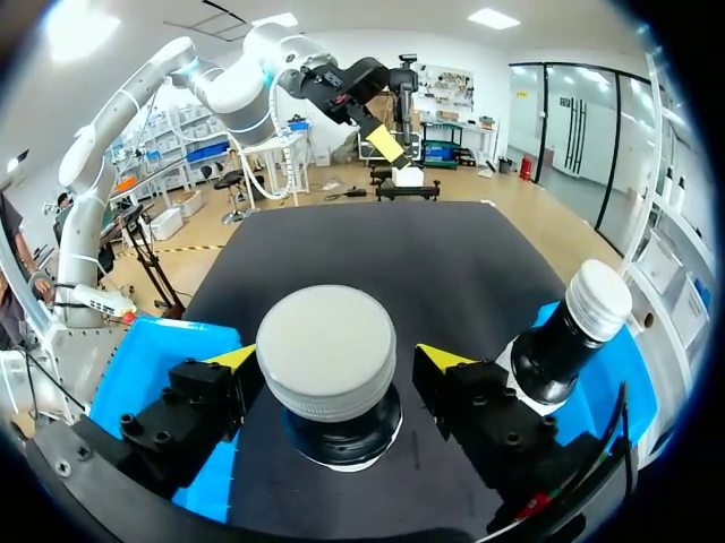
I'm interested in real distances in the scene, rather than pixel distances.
line length the spot at (352, 151) to the spot at (383, 172) = 1274 mm
line length the spot at (238, 304) to the spot at (395, 171) = 2293 mm
line length the spot at (450, 310) to the spot at (356, 268) = 165 mm
larger camera distance the spot at (238, 304) or the spot at (395, 171) = the spot at (395, 171)
closest between the spot at (383, 172) and the spot at (450, 310) = the spot at (450, 310)
the spot at (356, 268) depth value = 396 mm
the spot at (386, 229) z distance from camera = 492 mm
